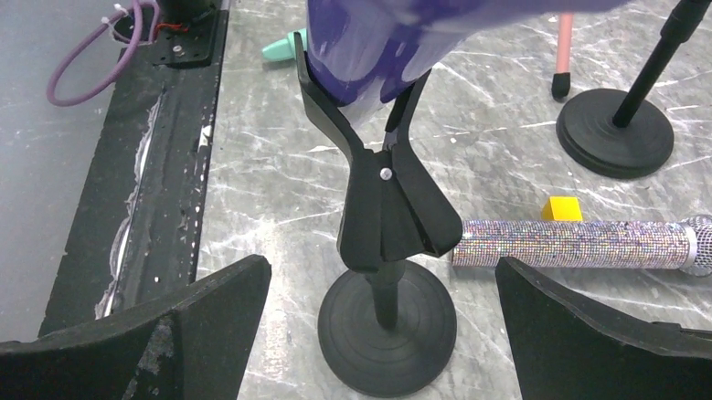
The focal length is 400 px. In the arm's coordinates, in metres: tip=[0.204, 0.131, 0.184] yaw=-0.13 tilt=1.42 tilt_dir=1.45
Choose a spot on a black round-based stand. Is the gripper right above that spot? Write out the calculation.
Black round-based stand: pixel (386, 319)
Where the gripper would land: (379, 267)
Offset right in the picture ≈ -0.005 m
Offset up in the picture ≈ 0.028 m (as if seen from straight overhead; perspective puts the point's pixel below the landing spot)
Picture right, in the arm's axes = (cos(yaw), sin(yaw)) = (cos(-0.13), sin(-0.13)) = (0.992, -0.130)
Picture up, in the arm's axes = (-sin(yaw), cos(yaw)) = (0.130, 0.992)
Move = offset right × picture right + offset up × picture up = -0.005 × (0.992, -0.130) + 0.028 × (0.130, 0.992) = (-0.001, 0.028) m
Target = tip + move = (0.204, 0.131) + (-0.001, 0.028) = (0.203, 0.159) m
Length of the move = √((-0.001)² + 0.028²) = 0.028 m
Lined up (within 0.02 m)? 0.028 ≥ 0.02, so no
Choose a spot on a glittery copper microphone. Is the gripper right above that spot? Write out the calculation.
Glittery copper microphone: pixel (696, 246)
Where the gripper would land: (379, 267)
Offset right in the picture ≈ 0.238 m
Offset up in the picture ≈ 0.079 m
Picture right, in the arm's axes = (cos(yaw), sin(yaw)) = (cos(-0.13), sin(-0.13)) = (0.992, -0.130)
Picture up, in the arm's axes = (-sin(yaw), cos(yaw)) = (0.130, 0.992)
Move = offset right × picture right + offset up × picture up = 0.238 × (0.992, -0.130) + 0.079 × (0.130, 0.992) = (0.246, 0.047) m
Target = tip + move = (0.204, 0.131) + (0.246, 0.047) = (0.450, 0.178) m
Length of the move = √(0.246² + 0.047²) = 0.250 m
Lined up (within 0.02 m)? 0.250 ≥ 0.02, so no
